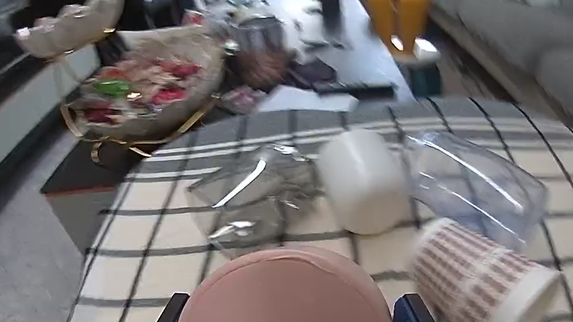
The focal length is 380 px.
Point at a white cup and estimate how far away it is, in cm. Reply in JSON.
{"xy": [362, 177], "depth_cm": 28.3}
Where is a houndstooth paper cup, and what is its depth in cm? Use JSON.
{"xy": [492, 293], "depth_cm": 18.8}
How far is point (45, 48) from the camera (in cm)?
46.1
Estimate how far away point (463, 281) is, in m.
0.205
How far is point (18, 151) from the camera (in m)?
1.372
